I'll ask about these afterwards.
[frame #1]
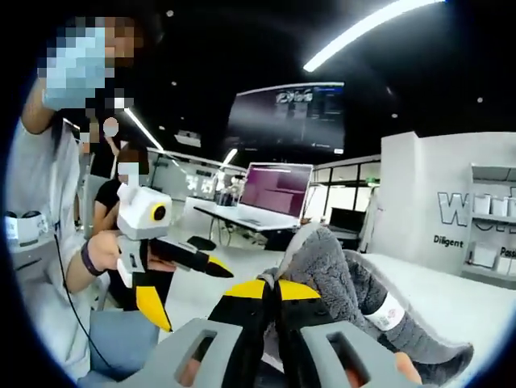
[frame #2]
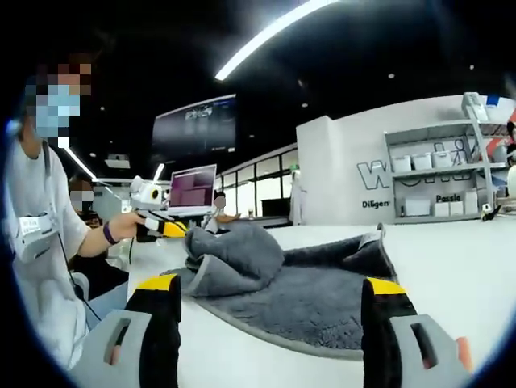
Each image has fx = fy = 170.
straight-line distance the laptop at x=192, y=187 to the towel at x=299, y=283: 0.826 metres.
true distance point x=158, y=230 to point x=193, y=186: 0.620 metres.
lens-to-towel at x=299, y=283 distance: 0.240 metres.
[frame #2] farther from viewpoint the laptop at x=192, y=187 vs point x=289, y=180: Point x=289, y=180.
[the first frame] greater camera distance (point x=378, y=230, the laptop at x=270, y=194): Point x=378, y=230.
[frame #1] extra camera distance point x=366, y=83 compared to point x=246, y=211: 0.850 metres.
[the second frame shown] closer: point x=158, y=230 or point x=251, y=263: Point x=251, y=263.
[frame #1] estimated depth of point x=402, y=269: 0.620 metres.
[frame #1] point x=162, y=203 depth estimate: 0.197 metres.
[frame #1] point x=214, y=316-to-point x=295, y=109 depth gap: 0.602 metres.
